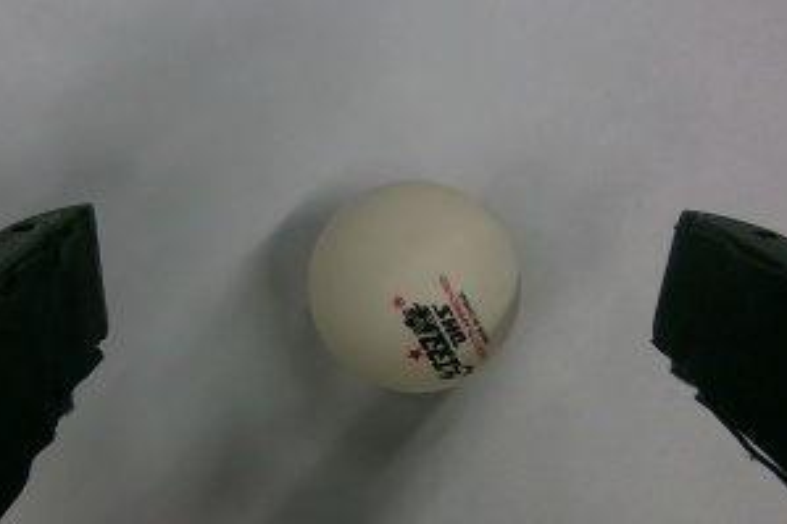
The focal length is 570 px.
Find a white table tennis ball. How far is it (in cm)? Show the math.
Location: (414, 280)
Edges: (309, 287), (517, 287)
Size in pixels = 517 − 309 = 208 px
Real size ≈ 3.5 cm
Distance = focal length × real size / size in pixels = 570 × 3.5 / 208 = 9.6 cm
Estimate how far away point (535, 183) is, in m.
0.135
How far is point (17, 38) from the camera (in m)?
0.131
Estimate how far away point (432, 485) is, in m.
0.121
